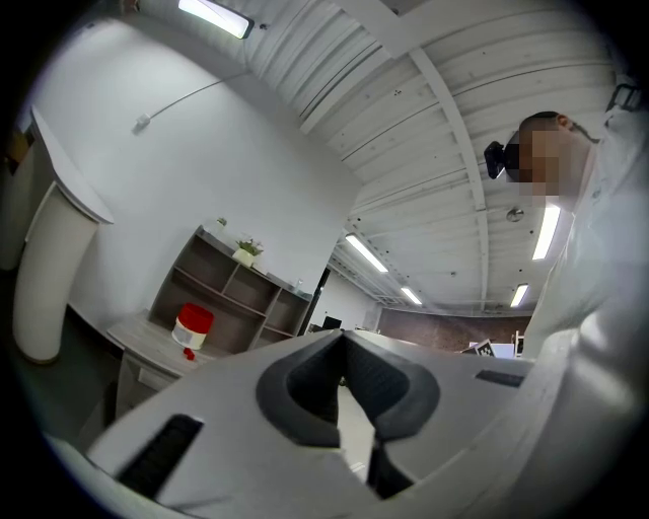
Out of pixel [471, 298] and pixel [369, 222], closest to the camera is pixel [369, 222].
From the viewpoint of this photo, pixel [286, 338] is 1.08m away.
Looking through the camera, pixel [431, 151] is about 1.22m away.
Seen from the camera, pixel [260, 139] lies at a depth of 1.08m.
